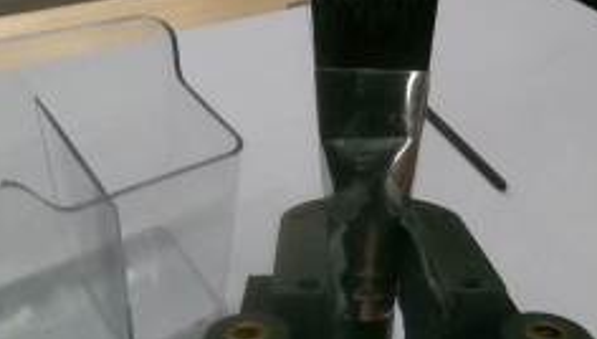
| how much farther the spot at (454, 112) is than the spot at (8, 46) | 0.20 meters |
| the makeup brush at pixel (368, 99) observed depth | 0.08 meters |
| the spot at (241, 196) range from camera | 0.27 meters |
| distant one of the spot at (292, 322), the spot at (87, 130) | the spot at (87, 130) |
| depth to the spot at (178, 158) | 0.20 meters |
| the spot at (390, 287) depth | 0.09 meters |
